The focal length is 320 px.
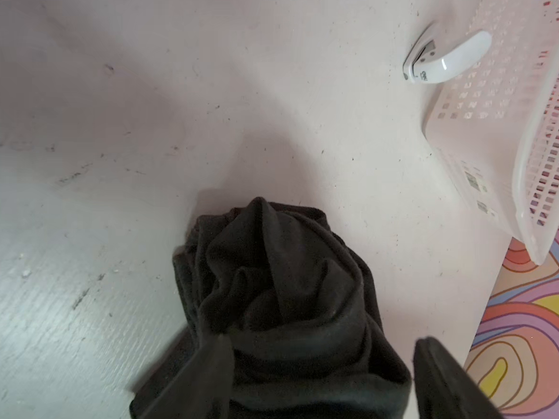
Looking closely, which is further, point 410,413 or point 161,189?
point 161,189

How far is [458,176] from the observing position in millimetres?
315

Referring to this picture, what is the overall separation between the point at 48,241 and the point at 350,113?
187 millimetres

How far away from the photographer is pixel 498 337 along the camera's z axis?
0.671 m

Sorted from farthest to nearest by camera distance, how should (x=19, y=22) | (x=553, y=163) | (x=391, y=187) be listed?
1. (x=553, y=163)
2. (x=391, y=187)
3. (x=19, y=22)

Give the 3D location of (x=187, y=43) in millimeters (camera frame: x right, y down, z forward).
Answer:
(-43, -74, 152)

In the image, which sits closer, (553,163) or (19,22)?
(19,22)

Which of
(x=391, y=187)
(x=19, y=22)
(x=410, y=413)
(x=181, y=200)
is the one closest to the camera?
(x=410, y=413)

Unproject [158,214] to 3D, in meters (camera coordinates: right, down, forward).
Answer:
(-0.059, 0.002, 0.170)

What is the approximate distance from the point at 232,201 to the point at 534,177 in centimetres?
41.8

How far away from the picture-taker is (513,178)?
0.209 meters

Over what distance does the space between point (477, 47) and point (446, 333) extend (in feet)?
1.453

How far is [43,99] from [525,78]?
29.7 cm

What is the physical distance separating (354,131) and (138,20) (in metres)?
0.157

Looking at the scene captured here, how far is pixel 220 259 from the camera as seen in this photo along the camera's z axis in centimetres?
16.2

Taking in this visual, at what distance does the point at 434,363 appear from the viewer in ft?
0.243

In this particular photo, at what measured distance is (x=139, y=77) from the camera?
14.5 cm

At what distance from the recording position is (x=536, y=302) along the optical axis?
64.3cm

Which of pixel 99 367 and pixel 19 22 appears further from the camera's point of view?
pixel 99 367

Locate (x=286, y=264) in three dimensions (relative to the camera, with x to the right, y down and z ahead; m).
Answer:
(0.004, 0.022, 0.144)

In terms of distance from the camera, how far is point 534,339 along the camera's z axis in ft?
2.061

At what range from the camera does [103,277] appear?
165mm

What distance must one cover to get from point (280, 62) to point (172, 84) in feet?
0.209
